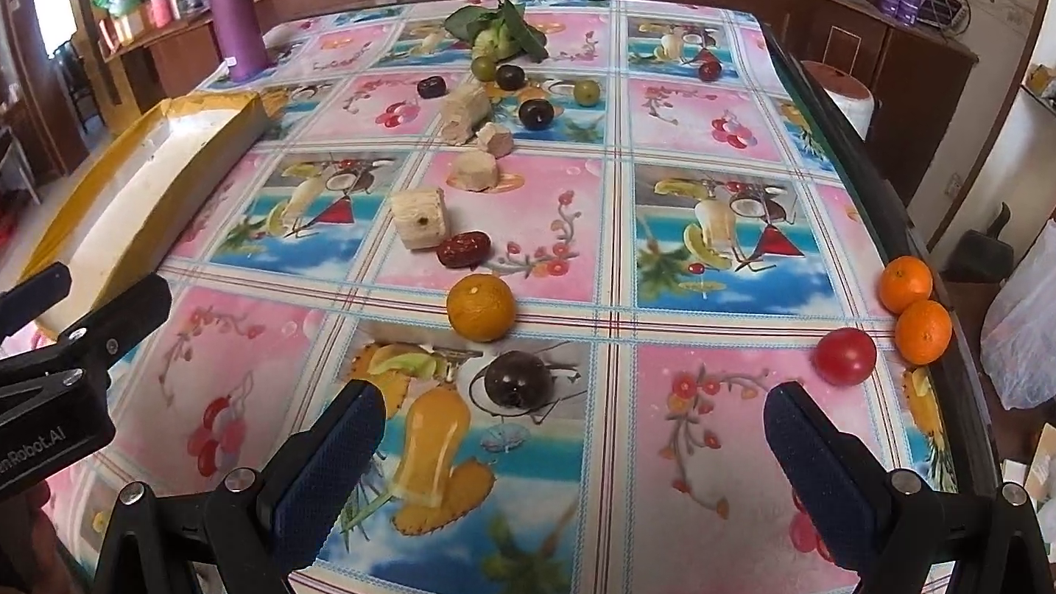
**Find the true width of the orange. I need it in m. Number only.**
0.033

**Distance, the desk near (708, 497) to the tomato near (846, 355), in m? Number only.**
0.093

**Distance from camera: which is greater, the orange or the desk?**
orange

